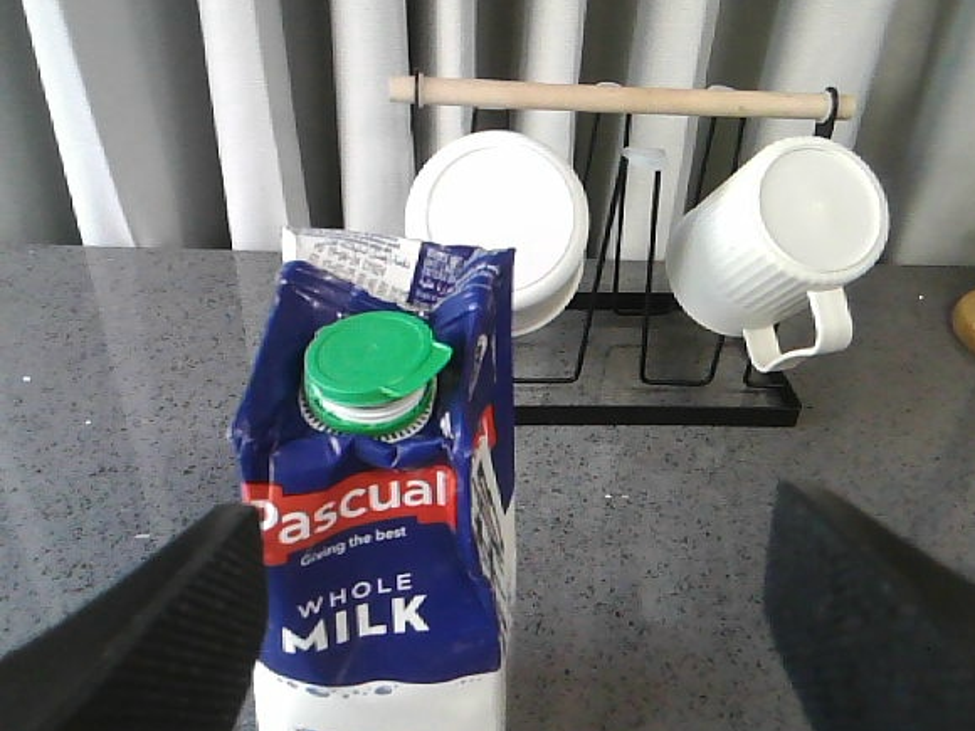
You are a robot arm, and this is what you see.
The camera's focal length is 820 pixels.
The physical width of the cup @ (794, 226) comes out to 11.4 centimeters.
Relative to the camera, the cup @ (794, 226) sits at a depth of 38.4 centimeters.
